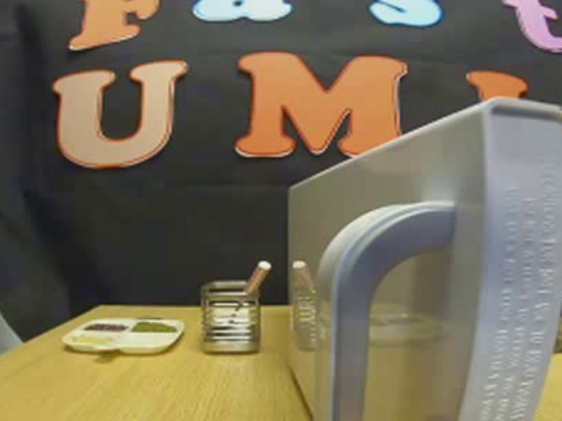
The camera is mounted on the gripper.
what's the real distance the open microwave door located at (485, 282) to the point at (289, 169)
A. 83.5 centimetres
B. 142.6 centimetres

A

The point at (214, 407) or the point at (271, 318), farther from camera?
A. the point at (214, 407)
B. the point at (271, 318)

B

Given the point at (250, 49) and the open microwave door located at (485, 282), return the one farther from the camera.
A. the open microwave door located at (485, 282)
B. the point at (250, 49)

B

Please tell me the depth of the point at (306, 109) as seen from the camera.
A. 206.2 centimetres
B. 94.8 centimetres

B

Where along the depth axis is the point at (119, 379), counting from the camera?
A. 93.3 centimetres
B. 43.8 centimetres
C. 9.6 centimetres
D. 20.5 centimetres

B

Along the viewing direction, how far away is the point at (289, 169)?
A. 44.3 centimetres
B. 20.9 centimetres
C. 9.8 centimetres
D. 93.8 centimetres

D

